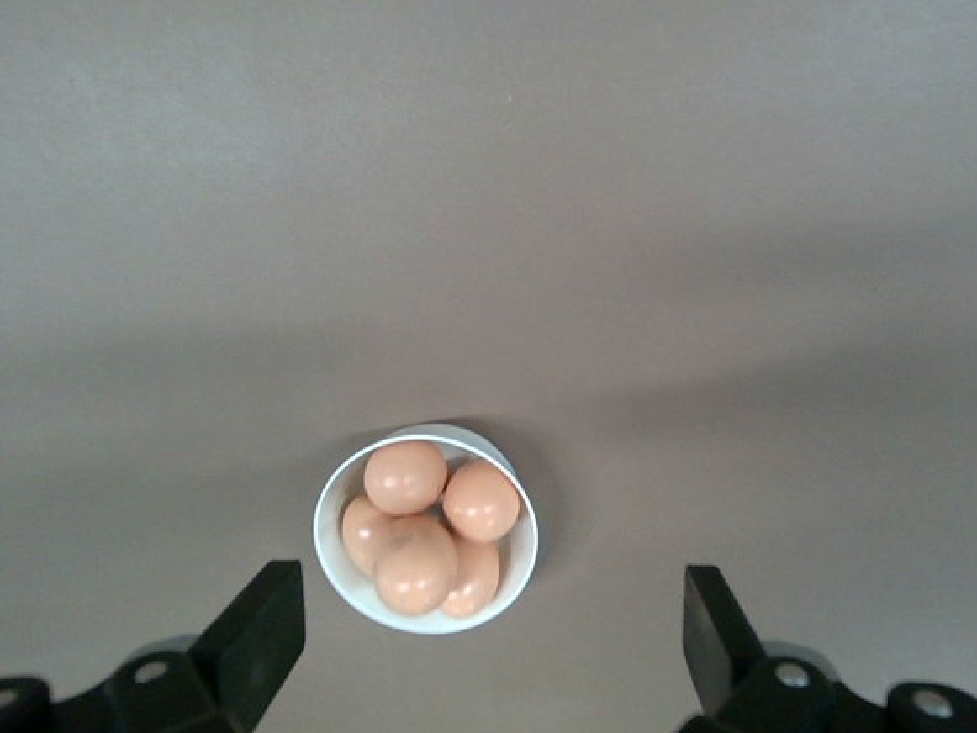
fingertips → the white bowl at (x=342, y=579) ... 22.7 cm.
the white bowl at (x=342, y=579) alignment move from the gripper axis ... 9.7 cm left, 9.2 cm down.
